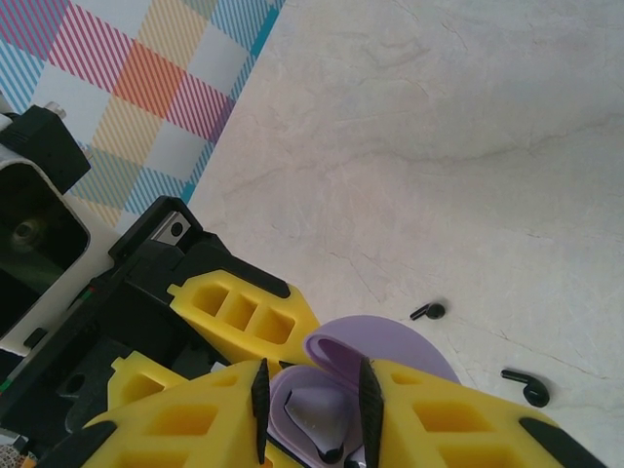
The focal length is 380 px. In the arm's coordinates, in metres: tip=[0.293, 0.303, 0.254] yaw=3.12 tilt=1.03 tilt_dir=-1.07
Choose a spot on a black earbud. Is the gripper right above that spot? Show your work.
Black earbud: at (536, 394)
Where the gripper would land: (332, 379)
Gap right in the picture ≈ 0.001 m
Gap up in the picture ≈ -0.009 m
Picture right, in the arm's axes = (cos(yaw), sin(yaw)) = (cos(3.12), sin(3.12)) = (-1.000, 0.022)
Picture up, in the arm's axes = (-sin(yaw), cos(yaw)) = (-0.022, -1.000)
Move = gap right × picture right + gap up × picture up = 0.001 × (-1.000, 0.022) + (-0.009) × (-0.022, -1.000) = (-0.001, 0.009) m
New position = tip + move = (0.293, 0.303) + (-0.001, 0.009) = (0.292, 0.312) m
Distance to move = √((-0.001)² + 0.009²) = 0.009 m
Lined up (within 0.02 m)? 0.009 < 0.02, so yes
